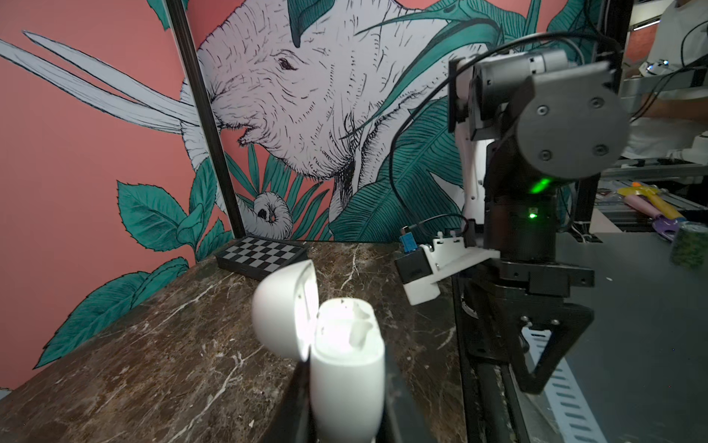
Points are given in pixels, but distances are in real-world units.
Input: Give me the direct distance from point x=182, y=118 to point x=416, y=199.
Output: about 0.735 m
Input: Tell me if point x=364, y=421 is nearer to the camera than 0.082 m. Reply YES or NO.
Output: YES
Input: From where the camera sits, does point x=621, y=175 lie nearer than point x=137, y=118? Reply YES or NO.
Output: NO
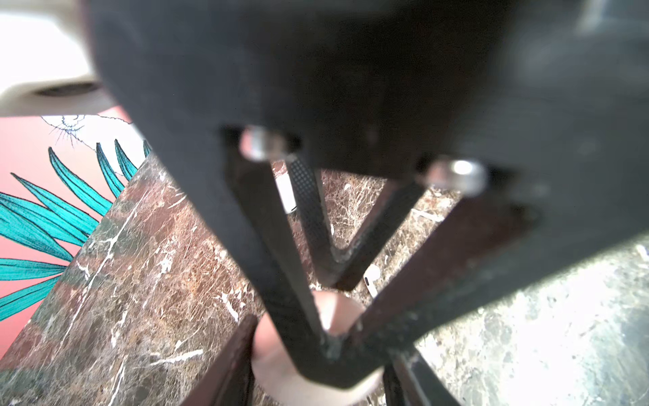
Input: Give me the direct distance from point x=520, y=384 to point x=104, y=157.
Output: about 0.684 m
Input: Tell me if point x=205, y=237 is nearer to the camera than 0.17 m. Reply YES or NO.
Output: NO
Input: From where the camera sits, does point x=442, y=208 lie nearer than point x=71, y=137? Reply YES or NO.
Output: YES
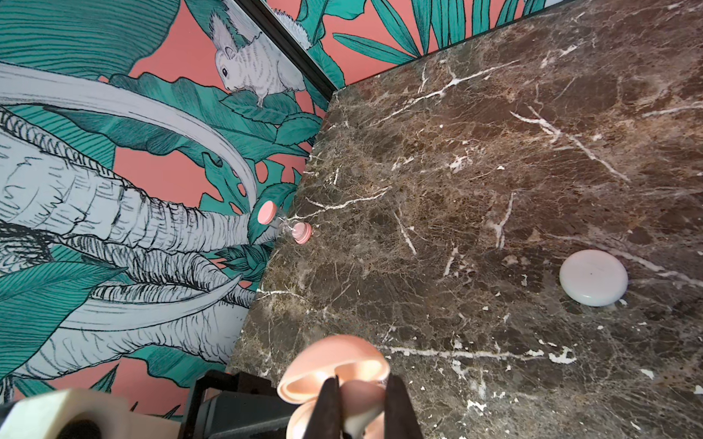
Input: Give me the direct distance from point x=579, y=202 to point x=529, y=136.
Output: about 0.108 m
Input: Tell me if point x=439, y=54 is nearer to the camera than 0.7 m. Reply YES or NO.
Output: YES
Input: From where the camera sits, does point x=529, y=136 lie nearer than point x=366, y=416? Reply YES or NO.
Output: NO
